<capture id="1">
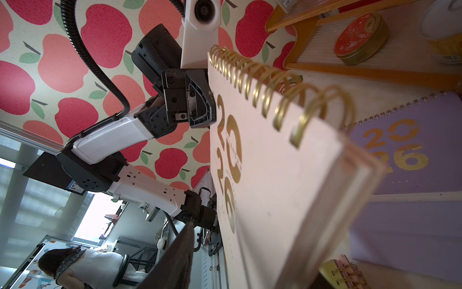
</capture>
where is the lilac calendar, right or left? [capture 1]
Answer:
right
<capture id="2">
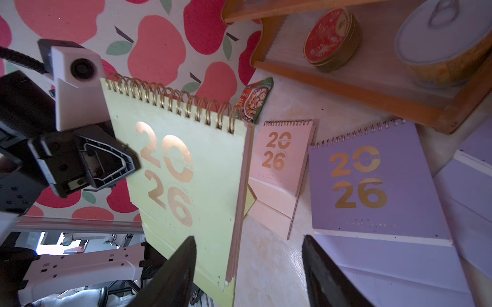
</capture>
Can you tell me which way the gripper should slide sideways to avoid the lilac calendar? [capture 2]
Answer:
left
